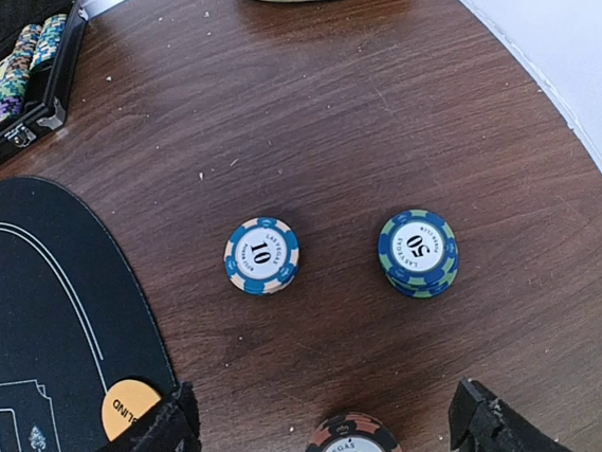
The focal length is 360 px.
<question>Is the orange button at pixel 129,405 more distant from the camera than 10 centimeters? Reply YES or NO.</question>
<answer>YES</answer>
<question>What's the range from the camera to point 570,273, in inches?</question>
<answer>6.3 inches</answer>
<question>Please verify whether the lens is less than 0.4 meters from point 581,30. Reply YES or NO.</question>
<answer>YES</answer>
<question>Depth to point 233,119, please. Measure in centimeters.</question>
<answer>24.0 centimeters</answer>
